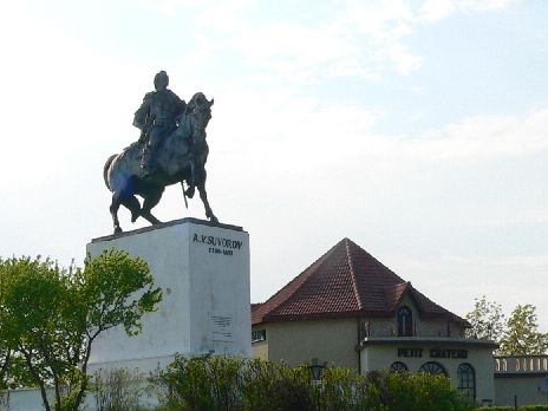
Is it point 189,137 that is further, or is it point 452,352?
point 452,352

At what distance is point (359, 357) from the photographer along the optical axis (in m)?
43.2

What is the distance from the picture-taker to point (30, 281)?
73.0ft

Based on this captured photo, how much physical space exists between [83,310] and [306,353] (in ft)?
73.4

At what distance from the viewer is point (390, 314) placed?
1726 inches

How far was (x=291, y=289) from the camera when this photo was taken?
47032 millimetres

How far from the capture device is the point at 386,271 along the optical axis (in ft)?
154

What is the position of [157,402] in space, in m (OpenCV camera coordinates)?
(-2.46, 4.14, 24.57)

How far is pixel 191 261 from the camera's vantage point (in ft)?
88.2

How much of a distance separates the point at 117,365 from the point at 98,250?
2.95m

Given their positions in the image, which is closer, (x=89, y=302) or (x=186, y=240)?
(x=89, y=302)

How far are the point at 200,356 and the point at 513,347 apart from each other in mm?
39757

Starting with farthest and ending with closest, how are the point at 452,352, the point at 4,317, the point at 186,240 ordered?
the point at 452,352 > the point at 186,240 > the point at 4,317

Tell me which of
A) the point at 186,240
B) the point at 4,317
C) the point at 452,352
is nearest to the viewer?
the point at 4,317

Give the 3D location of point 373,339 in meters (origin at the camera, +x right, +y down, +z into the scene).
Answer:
(3.63, 4.87, 42.48)

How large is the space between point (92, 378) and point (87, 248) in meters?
5.07

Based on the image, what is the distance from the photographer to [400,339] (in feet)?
140

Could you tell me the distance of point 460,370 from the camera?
147 feet

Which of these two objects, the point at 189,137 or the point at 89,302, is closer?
the point at 89,302

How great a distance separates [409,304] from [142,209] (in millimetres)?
18358

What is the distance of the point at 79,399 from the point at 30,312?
1.97 metres

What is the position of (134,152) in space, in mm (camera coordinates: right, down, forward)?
(-3452, -1282, 29253)

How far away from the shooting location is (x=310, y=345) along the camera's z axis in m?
44.4
